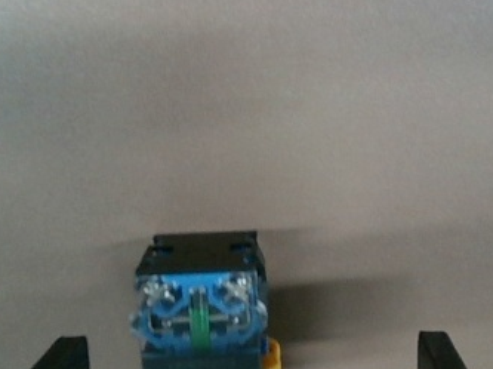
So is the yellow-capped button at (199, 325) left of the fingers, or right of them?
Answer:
left
